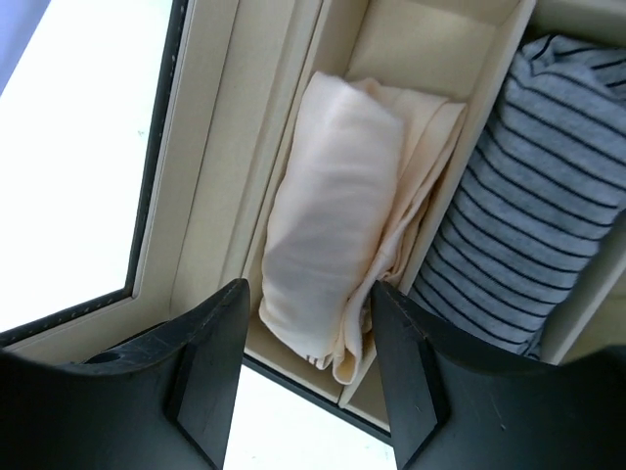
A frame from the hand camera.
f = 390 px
If the grey striped cloth roll at pixel (x=538, y=225) shifted slightly left in the frame, would the horizontal distance between the grey striped cloth roll at pixel (x=538, y=225) and the underwear at pixel (x=333, y=215) shrink?
Yes
Which vertical edge of the picture, right or left, is nearest to the box at pixel (x=200, y=196)?
Left
If the underwear at pixel (x=333, y=215) should be pushed toward the grey striped cloth roll at pixel (x=538, y=225), do the fingers go on its left or right side in the camera image?
Left
